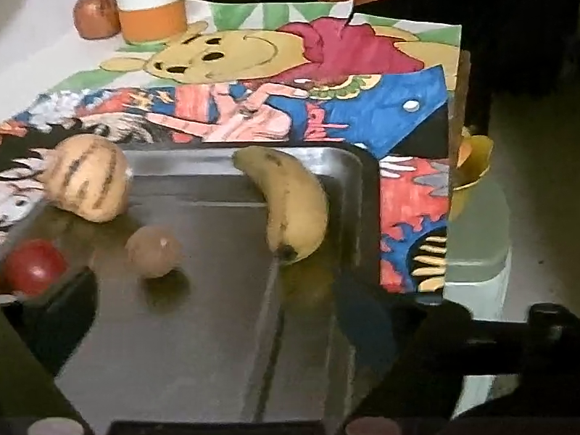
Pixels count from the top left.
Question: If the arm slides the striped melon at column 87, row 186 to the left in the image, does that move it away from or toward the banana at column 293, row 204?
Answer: Away from.

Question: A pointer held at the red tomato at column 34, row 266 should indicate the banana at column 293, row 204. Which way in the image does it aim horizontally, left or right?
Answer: Right.

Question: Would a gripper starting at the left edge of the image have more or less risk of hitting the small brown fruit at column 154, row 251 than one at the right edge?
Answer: More.

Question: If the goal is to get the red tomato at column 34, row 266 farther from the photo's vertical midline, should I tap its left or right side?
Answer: Right.

